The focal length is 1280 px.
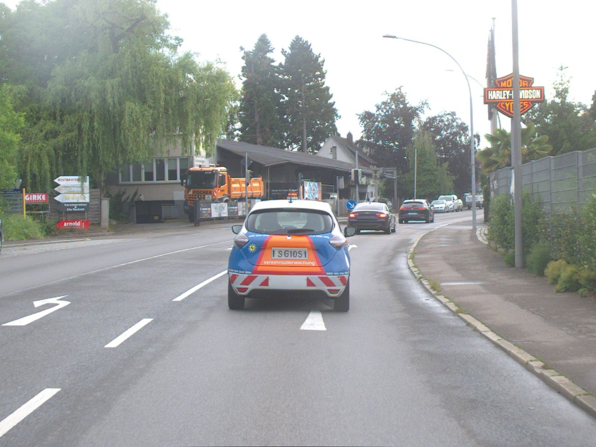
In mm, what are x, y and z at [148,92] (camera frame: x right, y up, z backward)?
(-8126, 7067, -69402)

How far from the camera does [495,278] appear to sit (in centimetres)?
2340

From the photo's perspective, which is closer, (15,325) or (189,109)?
(15,325)

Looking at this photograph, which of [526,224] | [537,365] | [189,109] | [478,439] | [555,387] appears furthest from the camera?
[189,109]

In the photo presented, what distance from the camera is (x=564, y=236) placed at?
76.2 feet

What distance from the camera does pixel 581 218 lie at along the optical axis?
2123cm

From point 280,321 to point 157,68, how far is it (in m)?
53.4

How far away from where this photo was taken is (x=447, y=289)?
20916 mm

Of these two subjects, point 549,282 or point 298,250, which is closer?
point 298,250

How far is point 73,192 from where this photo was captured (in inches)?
2667

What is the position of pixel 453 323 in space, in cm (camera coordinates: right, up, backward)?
(195, -125, -1610)

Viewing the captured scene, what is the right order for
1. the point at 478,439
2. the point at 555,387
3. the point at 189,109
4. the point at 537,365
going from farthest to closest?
the point at 189,109 → the point at 537,365 → the point at 555,387 → the point at 478,439

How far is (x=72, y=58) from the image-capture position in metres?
75.2

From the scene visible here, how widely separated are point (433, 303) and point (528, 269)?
6259 millimetres

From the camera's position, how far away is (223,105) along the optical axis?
72.5 m

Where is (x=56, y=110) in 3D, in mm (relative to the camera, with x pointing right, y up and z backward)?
(-13110, 6066, -68997)

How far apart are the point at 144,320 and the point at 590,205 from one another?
328 inches

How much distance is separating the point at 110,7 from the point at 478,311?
2072 inches

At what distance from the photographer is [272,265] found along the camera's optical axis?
16.9m

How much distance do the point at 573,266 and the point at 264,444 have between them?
535 inches

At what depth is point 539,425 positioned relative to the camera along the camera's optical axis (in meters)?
8.90

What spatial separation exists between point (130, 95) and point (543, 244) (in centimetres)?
4471

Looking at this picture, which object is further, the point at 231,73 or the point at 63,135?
the point at 231,73
